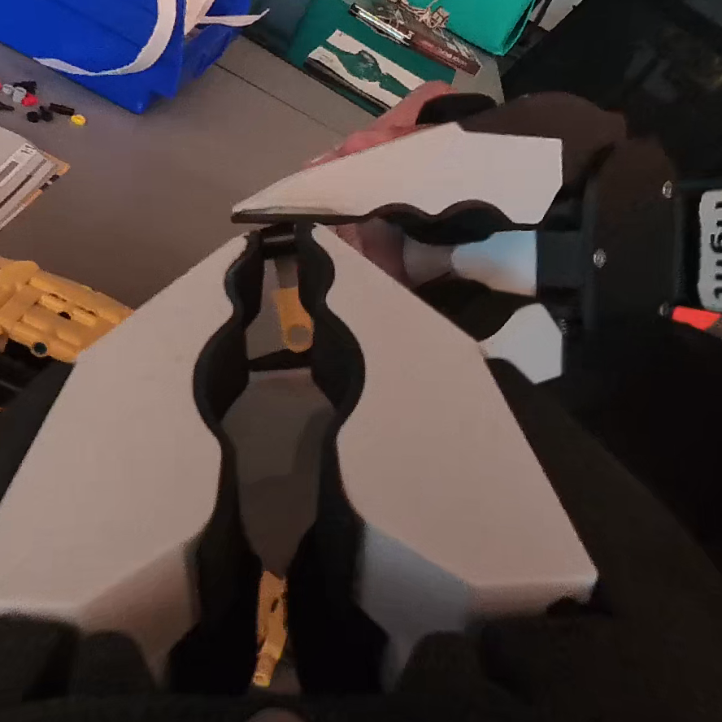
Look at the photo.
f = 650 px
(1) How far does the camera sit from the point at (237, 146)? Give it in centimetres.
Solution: about 50.5 cm
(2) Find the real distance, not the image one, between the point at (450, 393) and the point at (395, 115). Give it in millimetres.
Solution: about 150 mm
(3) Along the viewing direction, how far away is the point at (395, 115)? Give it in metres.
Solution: about 0.214 m
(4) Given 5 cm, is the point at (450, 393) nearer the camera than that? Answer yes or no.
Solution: no
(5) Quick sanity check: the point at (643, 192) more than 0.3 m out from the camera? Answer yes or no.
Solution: no
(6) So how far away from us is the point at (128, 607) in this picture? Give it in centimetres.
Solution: about 6.5 cm
